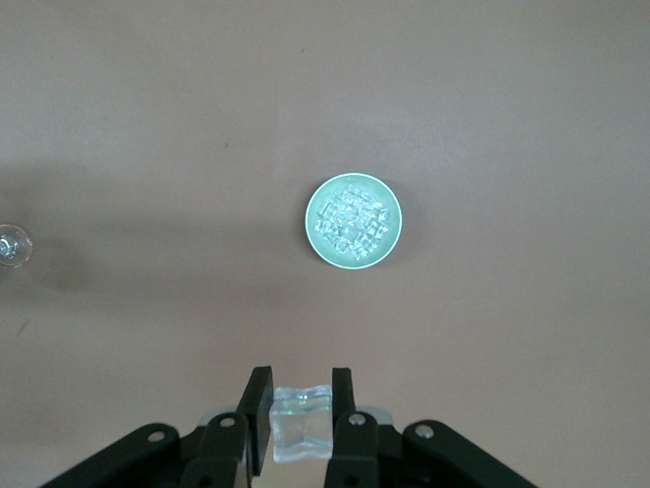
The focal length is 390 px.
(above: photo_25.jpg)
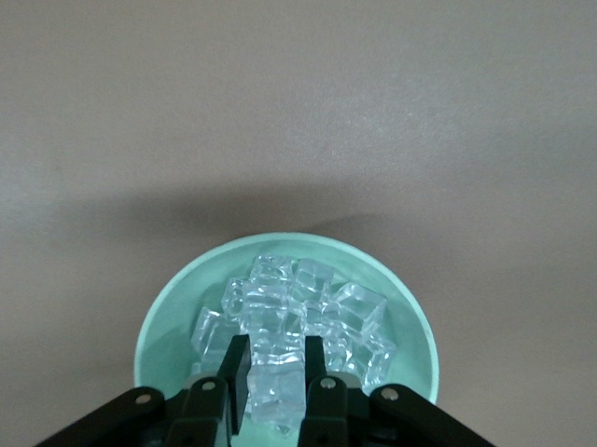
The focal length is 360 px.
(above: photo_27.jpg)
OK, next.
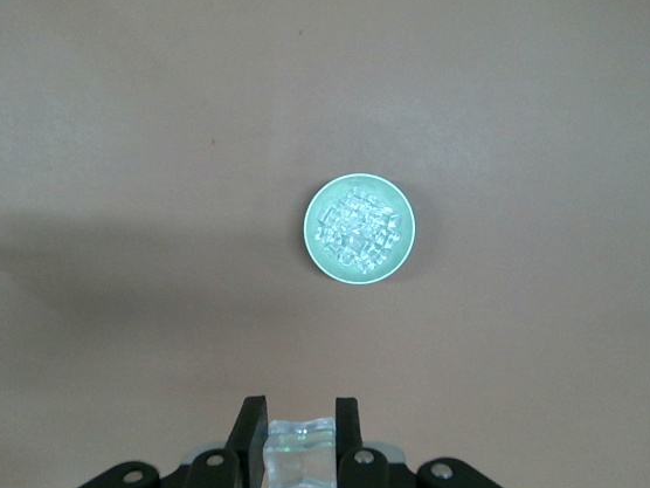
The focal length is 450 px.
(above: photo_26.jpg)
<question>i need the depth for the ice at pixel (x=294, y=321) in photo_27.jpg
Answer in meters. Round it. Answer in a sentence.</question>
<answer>Seen from the camera, the ice at pixel (x=294, y=321) in photo_27.jpg lies at a depth of 0.20 meters.</answer>
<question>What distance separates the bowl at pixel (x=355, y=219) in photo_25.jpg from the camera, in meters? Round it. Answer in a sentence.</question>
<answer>Looking through the camera, the bowl at pixel (x=355, y=219) in photo_25.jpg is about 0.58 meters away.</answer>
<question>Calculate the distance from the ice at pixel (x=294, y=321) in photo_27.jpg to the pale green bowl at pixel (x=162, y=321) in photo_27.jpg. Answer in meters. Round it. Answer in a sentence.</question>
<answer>In the real scene, the ice at pixel (x=294, y=321) in photo_27.jpg and the pale green bowl at pixel (x=162, y=321) in photo_27.jpg are separated by 0.07 meters, point to point.</answer>
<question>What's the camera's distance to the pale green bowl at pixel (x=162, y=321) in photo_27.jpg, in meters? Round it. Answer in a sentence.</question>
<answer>The pale green bowl at pixel (x=162, y=321) in photo_27.jpg sits 0.17 meters from the camera.</answer>
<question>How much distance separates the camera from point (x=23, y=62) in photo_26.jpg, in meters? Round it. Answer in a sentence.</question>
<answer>The range from the camera to point (x=23, y=62) in photo_26.jpg is 0.59 meters.</answer>
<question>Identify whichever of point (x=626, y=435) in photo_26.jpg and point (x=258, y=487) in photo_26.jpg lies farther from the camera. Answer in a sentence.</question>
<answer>When point (x=626, y=435) in photo_26.jpg and point (x=258, y=487) in photo_26.jpg are compared by camera distance, the farther is point (x=626, y=435) in photo_26.jpg.</answer>
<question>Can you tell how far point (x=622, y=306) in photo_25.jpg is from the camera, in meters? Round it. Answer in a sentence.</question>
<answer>The camera sees point (x=622, y=306) in photo_25.jpg at a depth of 0.62 meters.</answer>
